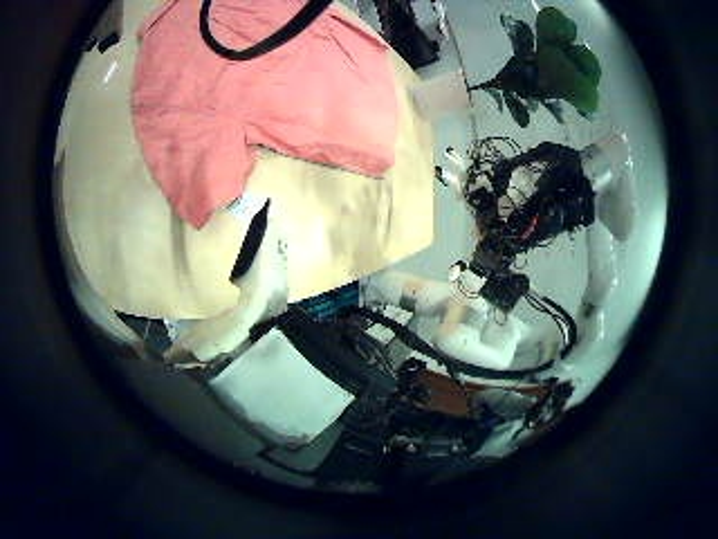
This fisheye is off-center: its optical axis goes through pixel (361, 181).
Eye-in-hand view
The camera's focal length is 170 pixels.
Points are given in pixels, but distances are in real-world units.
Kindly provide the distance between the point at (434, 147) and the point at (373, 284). 40.1 inches.
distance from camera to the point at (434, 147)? 45.1 inches.
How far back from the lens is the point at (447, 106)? 22.2 inches.
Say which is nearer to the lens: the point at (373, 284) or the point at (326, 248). The point at (326, 248).
